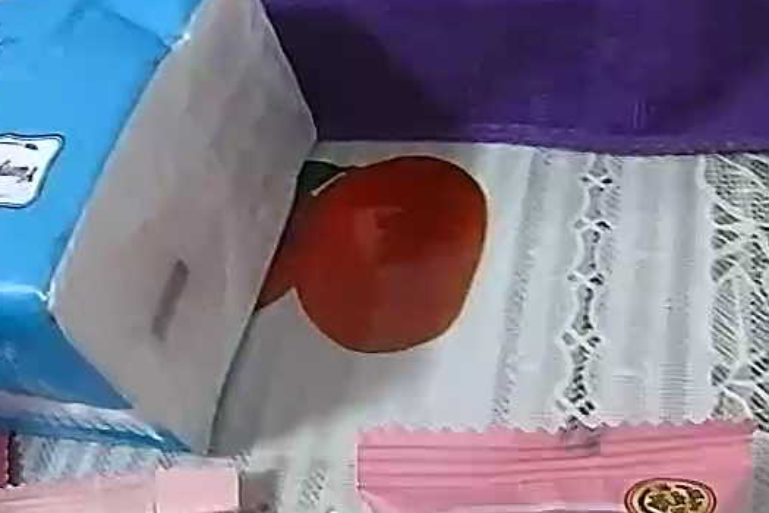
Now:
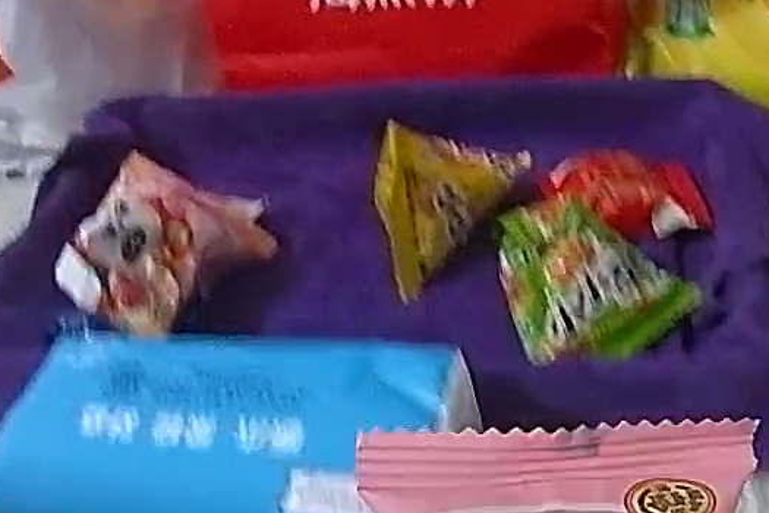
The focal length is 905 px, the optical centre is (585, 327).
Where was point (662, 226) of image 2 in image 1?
out of view
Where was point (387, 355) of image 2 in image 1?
out of view
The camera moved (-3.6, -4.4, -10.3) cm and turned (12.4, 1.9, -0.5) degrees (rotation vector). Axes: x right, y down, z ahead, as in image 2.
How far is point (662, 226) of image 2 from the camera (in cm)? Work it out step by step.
In image 1: out of view, so can't triangulate
Estimated depth ~ 37.6 cm
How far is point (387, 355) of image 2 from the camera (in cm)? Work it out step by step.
In image 1: out of view, so can't triangulate
Estimated depth ~ 26.5 cm
